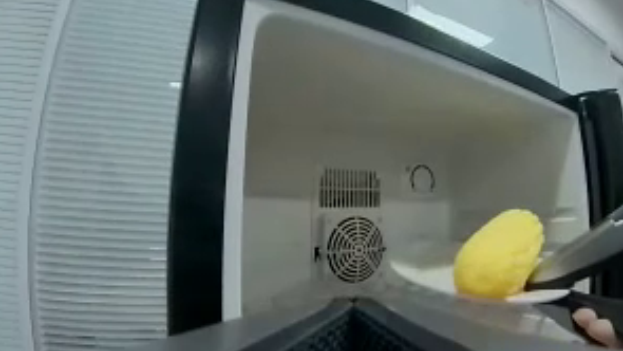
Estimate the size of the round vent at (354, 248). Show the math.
Physical size ≈ 7.8 cm
Edge pixels: (354, 216), (354, 282)
Size in the image = 282 − 216 = 66 px
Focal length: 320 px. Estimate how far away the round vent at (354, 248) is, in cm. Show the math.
Distance = focal length × physical size / size in the image = 320 × 7.8 / 66 = 37.8 cm
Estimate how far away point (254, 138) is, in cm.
32.6
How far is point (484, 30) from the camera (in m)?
1.335
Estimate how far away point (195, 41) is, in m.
0.122
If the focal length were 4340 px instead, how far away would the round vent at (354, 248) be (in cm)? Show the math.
Distance = focal length × physical size / size in the image = 4340 × 7.8 / 66 = 512.9 cm
